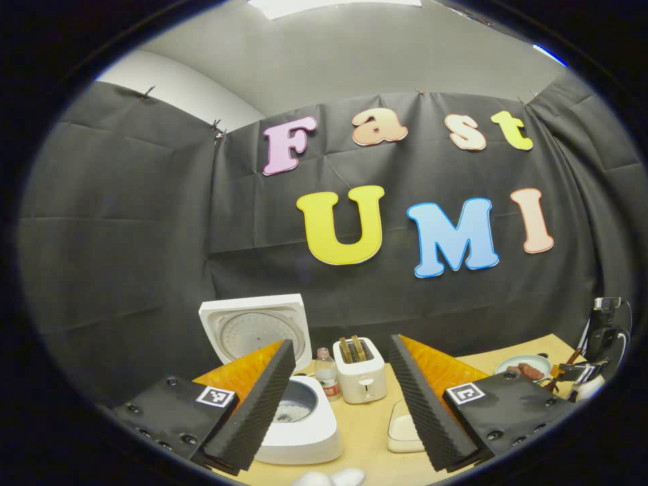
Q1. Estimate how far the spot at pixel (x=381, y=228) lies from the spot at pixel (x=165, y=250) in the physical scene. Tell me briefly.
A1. About 37.6 in apart.

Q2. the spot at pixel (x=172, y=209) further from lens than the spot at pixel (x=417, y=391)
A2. yes

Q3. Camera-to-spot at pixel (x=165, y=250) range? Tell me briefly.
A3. Somewhere near 31.0 in.

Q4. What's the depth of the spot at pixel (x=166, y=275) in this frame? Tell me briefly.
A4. Depth: 30.3 in.

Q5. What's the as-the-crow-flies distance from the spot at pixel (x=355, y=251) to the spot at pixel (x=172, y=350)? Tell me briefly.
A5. About 38.1 in apart.

